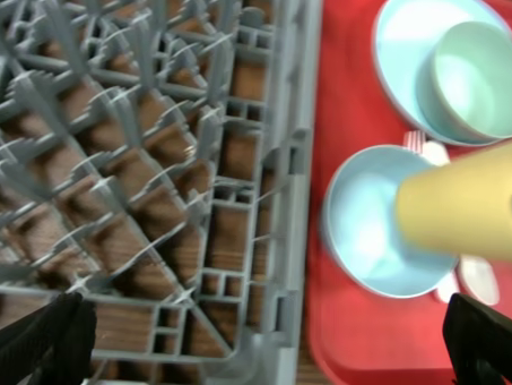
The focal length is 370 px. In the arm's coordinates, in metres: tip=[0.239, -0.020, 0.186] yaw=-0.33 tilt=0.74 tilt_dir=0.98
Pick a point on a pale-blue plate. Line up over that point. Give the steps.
Pale-blue plate: pixel (404, 28)
Going straight down, the gripper lands at: (208, 290)
Offset right in the image ≈ 0.192 m
Offset up in the image ≈ 0.268 m
Image right, in the arm's axes = (cos(yaw), sin(yaw)) = (cos(-0.33), sin(-0.33)) = (0.946, -0.324)
Image up, in the arm's axes = (-sin(yaw), cos(yaw)) = (0.324, 0.946)
Move = offset right * image right + offset up * image up = 0.192 * (0.946, -0.324) + 0.268 * (0.324, 0.946) = (0.268, 0.191) m
New position = tip + move = (0.239, -0.020) + (0.268, 0.191) = (0.507, 0.171) m
Distance to move = sqrt(0.268^2 + 0.191^2) = 0.329 m
Lined up already (within 0.02 m)? 0.329 >= 0.02, so no
